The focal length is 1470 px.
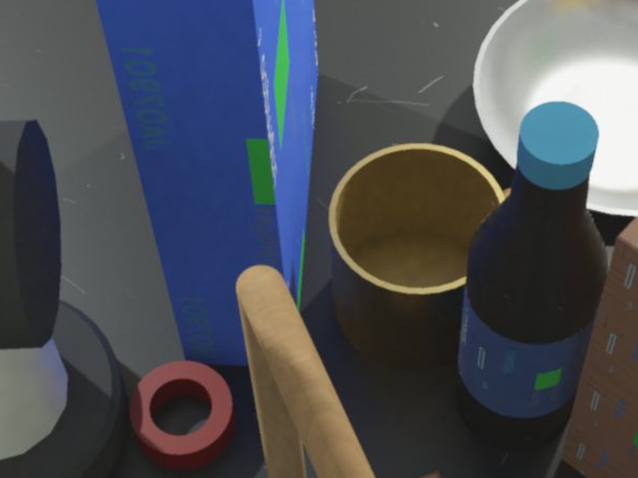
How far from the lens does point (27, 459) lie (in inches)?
28.03

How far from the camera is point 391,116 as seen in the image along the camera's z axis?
0.856 metres

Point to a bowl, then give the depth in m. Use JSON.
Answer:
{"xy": [616, 73], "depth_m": 0.861}

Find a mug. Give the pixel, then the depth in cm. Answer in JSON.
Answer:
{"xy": [407, 244], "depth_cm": 80.5}

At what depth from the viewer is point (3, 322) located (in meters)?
0.575

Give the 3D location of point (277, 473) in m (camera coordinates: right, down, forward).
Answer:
(-0.017, 0.096, 0.601)

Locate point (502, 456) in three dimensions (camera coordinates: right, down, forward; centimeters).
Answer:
(9.2, 10.9, 74.2)

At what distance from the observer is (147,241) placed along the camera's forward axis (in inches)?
32.17

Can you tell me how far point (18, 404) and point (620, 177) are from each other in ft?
1.169

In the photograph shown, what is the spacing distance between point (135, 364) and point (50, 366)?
0.292ft

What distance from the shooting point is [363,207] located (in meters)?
0.772

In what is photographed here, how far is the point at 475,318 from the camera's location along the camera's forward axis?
657 millimetres

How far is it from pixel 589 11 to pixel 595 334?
299 millimetres

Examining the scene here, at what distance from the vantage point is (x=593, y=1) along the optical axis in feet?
2.841

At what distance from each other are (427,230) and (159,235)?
19.3 cm

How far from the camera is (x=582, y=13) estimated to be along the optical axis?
0.867 meters

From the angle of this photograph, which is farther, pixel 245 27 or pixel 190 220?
pixel 190 220

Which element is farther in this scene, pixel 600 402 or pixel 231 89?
pixel 600 402

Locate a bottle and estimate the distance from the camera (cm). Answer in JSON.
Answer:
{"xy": [533, 287], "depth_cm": 61.6}
